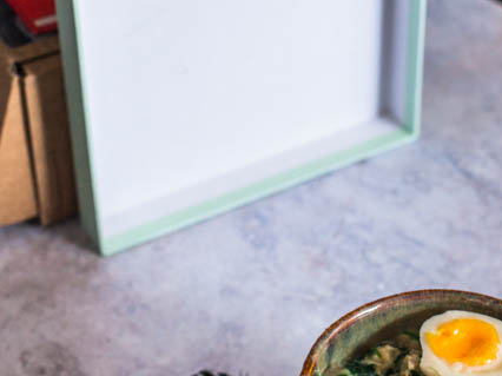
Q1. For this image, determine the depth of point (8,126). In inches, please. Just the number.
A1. 39

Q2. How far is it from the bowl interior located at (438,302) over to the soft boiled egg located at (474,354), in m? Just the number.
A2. 0.04

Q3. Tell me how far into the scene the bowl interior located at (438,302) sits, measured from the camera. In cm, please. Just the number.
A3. 86

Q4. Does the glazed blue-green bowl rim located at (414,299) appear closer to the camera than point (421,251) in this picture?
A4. Yes

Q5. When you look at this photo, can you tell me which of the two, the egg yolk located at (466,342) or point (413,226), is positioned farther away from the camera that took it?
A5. point (413,226)

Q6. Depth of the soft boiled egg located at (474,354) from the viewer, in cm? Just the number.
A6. 84

